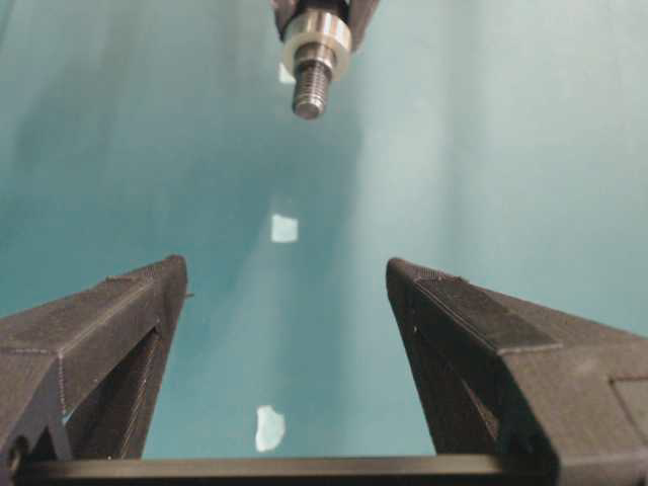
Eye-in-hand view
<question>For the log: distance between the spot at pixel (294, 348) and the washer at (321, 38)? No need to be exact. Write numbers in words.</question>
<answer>one hundred twenty-four millimetres</answer>
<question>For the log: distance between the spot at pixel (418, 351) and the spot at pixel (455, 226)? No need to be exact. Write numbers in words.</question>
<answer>one hundred fifty-eight millimetres</answer>
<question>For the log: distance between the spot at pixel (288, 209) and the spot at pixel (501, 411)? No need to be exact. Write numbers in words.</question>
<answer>two hundred three millimetres</answer>
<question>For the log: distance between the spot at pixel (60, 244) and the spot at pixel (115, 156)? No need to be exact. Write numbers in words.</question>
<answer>forty-five millimetres</answer>
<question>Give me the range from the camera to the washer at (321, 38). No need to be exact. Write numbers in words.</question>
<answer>one hundred ninety-one millimetres</answer>
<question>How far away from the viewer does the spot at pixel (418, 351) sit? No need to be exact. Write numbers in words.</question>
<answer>one hundred thirty-eight millimetres</answer>
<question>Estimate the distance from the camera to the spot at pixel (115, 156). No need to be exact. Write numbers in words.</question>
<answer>two hundred seventy-nine millimetres</answer>
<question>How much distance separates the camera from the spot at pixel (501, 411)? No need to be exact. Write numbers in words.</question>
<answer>eighty-three millimetres</answer>
